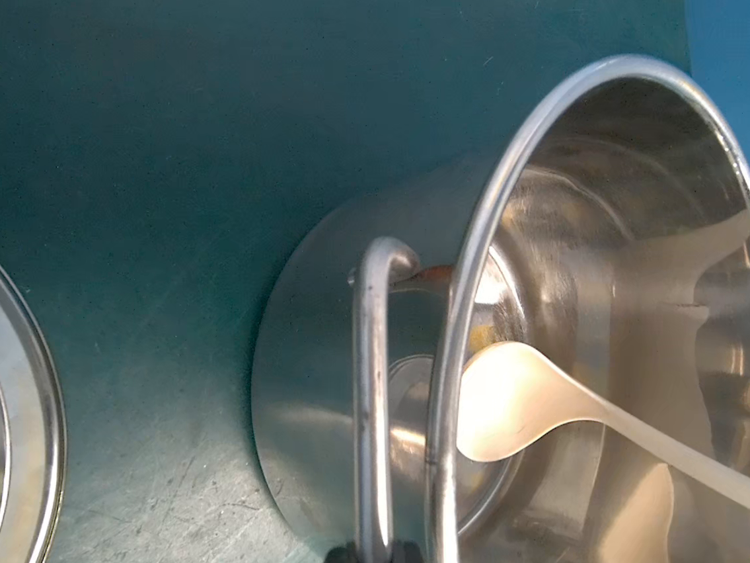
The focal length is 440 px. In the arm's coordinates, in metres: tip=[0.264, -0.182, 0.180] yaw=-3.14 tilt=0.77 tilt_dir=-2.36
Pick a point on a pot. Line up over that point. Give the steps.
Pot: at (588, 240)
Where the gripper would land: (201, 396)
Error right in the image ≈ 0.228 m
Error up in the image ≈ 0.084 m
Image right, in the arm's axes = (cos(yaw), sin(yaw)) = (cos(-3.14), sin(-3.14)) = (-1.000, -0.002)
Image up, in the arm's axes = (-sin(yaw), cos(yaw)) = (0.002, -1.000)
Move = error right · image right + error up · image up = 0.228 · (-1.000, -0.002) + 0.084 · (0.002, -1.000) = (-0.228, -0.084) m
Target = tip + move = (0.264, -0.182) + (-0.228, -0.084) = (0.036, -0.266) m
Distance to move = √((-0.228)² + (-0.084)²) = 0.243 m
Lined up already (within 0.02 m)? 0.243 ≥ 0.02, so no
